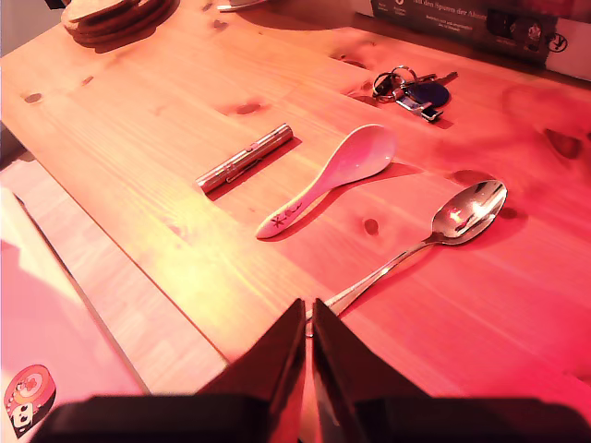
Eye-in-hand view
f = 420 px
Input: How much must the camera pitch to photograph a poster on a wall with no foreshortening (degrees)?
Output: 51 deg.
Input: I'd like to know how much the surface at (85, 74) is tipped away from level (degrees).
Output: 0 deg.
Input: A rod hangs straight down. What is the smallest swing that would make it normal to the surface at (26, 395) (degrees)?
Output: 2 deg.
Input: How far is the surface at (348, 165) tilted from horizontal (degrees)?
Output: 61 deg.
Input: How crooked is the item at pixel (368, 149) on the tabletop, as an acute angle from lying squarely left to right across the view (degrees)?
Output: 30 deg.
